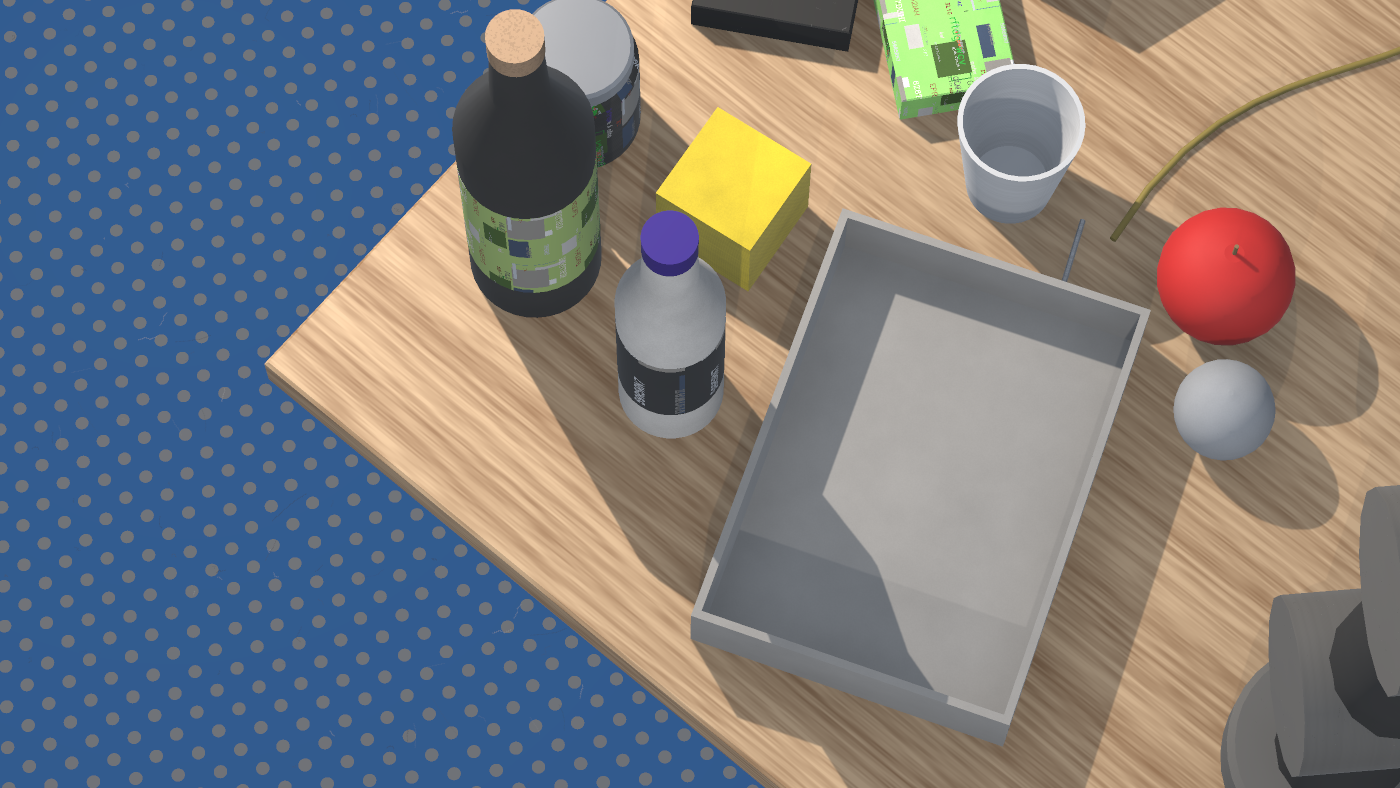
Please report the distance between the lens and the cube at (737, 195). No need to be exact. ~2.2 m.
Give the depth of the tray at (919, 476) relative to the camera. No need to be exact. ~2.2 m.
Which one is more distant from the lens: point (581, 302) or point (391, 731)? Point (391, 731).
